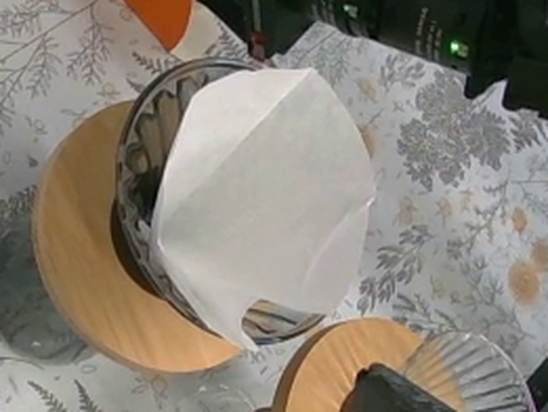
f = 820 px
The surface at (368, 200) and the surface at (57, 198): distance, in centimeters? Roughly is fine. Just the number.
12
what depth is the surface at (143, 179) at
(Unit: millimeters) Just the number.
272
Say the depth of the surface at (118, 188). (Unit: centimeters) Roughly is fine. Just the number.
28
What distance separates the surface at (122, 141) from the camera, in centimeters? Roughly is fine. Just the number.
28
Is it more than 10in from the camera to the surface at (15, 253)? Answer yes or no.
yes
